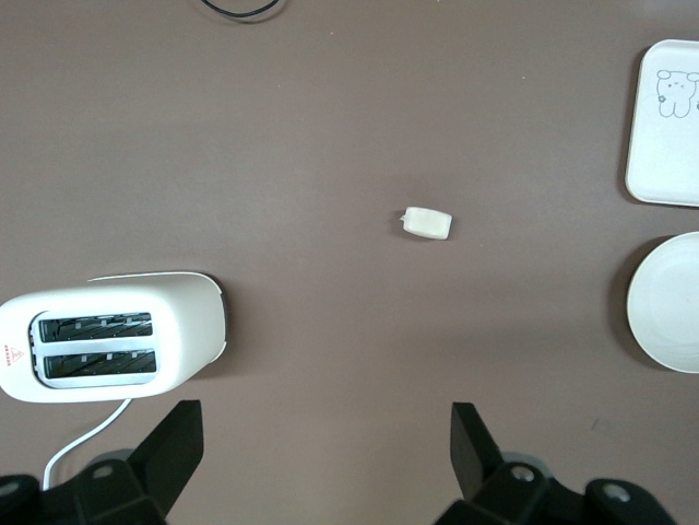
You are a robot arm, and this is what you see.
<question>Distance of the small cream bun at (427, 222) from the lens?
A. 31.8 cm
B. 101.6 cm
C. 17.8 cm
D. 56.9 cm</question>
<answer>D.</answer>
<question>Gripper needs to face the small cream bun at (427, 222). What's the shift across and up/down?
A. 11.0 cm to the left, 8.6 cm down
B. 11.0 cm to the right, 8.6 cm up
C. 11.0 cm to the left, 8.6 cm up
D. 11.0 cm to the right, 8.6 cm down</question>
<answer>B.</answer>
